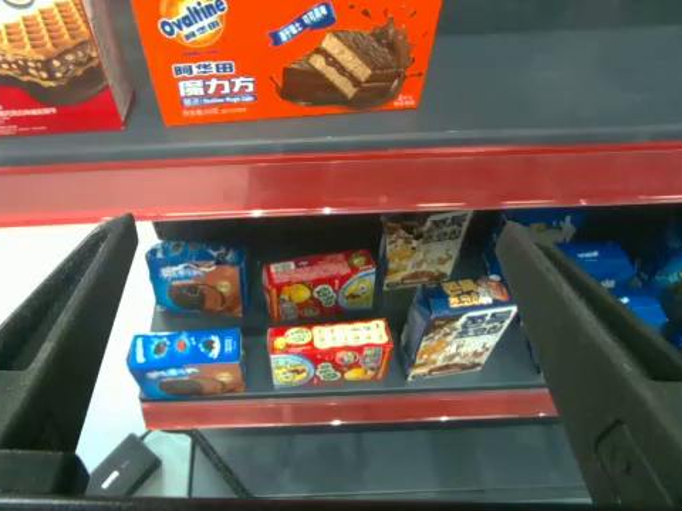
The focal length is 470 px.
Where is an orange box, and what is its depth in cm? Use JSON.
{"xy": [253, 58], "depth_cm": 25.8}
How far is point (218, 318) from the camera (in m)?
0.624
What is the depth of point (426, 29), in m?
0.253
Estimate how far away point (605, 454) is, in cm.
8.3
